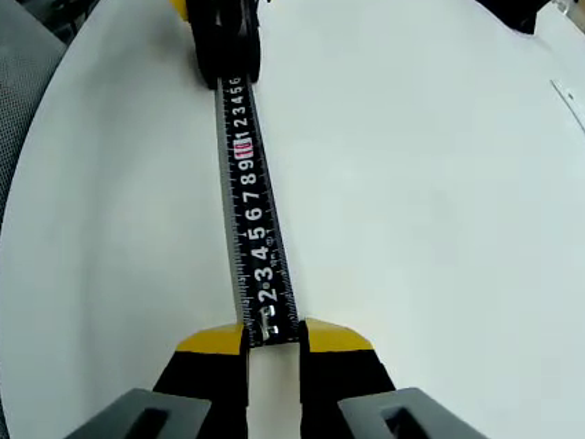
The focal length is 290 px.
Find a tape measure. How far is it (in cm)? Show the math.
Pixel: (259, 264)
Edge pixels: (228, 215), (274, 206)
Size in pixels = √((274 − 228)² + (215 − 206)²) = 47 px
True size ≈ 2.3 cm
Depth = focal length × true size ÷ size in pixels = 290 × 2.3 ÷ 47 = 14.2 cm
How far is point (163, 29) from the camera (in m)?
0.255
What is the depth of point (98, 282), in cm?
13.7
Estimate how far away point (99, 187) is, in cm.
16.6
